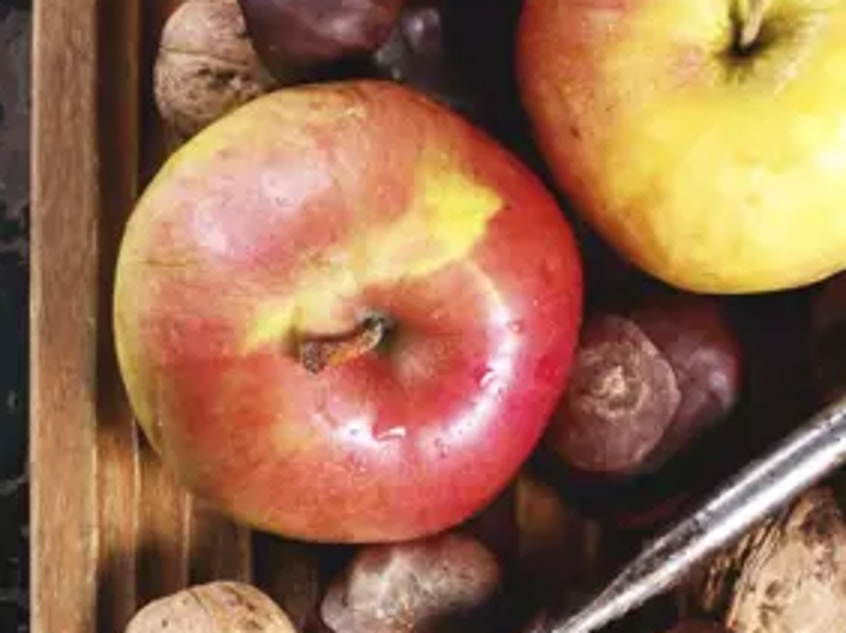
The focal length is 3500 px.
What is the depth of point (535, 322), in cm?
56.1
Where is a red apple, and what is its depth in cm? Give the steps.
Pixel: (343, 316)
Edge pixels: (115, 286), (571, 340)
Apparent size = √((571 − 115)² + (340 − 286)²) = 459 px
Actual size ≈ 7.3 cm
Depth = focal length × actual size / apparent size = 3500 × 7.3 / 459 = 55.7 cm
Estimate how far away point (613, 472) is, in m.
0.58
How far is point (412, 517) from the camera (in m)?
0.57
